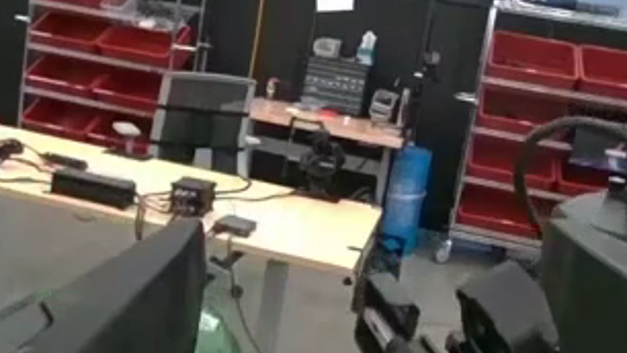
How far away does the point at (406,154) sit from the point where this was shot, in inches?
approx. 170.1 in
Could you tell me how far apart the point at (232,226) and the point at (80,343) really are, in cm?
approx. 202.6 cm
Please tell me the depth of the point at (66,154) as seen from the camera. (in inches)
approx. 100.1 in
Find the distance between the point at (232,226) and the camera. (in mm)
approx. 2076 mm
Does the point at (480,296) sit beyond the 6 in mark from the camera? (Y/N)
Y
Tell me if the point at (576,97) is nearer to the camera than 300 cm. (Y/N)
N
